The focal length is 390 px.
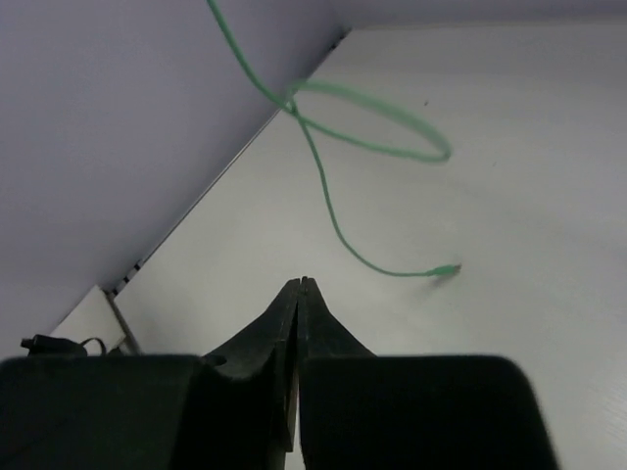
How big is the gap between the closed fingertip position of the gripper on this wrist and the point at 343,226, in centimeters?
35.2

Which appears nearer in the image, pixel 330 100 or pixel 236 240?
pixel 236 240

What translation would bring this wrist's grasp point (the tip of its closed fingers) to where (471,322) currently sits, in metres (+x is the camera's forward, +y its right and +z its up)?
(0.204, 0.148, -0.058)

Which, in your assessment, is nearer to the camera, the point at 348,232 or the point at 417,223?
the point at 417,223

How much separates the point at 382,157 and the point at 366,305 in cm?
22.1

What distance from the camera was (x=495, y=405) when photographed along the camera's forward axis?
0.100 ft

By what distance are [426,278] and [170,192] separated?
21.13 inches

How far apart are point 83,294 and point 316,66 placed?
654 millimetres

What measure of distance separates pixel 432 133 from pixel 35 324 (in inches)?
29.03

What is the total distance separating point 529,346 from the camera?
0.318m

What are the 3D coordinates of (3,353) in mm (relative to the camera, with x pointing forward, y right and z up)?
(669, -545, -203)

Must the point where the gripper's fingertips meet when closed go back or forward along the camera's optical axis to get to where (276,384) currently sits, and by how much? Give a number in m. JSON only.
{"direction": "back", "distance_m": 0.108}

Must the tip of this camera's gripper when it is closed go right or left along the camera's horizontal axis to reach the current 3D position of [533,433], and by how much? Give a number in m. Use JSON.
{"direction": "right", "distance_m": 0.022}

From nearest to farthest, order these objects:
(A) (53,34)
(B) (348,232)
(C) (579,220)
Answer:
(C) (579,220) → (B) (348,232) → (A) (53,34)

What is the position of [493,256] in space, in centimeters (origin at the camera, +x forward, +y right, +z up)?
(37.7, 17.4, -1.8)

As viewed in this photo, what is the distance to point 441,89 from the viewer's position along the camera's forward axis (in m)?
0.549

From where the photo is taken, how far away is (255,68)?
29.68 inches

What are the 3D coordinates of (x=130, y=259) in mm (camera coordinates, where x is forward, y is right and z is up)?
(742, -356, -43)

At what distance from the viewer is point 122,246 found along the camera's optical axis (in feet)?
2.376

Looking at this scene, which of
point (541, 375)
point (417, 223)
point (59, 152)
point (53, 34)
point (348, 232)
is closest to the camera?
point (541, 375)

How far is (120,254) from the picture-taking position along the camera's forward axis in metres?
0.727

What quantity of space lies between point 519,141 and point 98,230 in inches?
26.64

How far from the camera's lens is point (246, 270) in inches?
21.36

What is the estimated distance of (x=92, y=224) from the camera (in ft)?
2.230

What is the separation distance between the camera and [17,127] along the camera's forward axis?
57.0 centimetres

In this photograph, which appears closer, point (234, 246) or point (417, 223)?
point (417, 223)

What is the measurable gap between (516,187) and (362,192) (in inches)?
7.26
